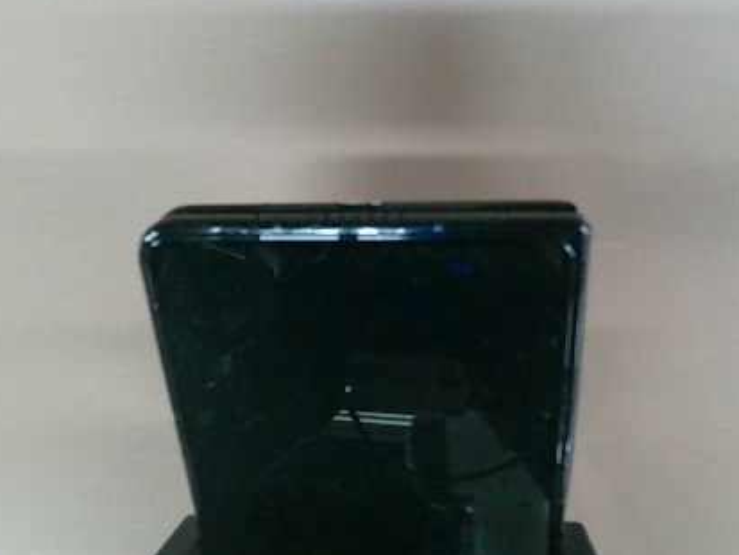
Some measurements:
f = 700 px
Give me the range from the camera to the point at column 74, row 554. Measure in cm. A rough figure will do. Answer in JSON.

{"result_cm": 29}

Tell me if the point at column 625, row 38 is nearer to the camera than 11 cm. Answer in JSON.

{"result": false}

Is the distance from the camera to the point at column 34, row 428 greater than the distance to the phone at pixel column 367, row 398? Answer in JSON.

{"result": true}

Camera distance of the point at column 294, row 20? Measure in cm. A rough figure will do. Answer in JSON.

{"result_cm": 19}

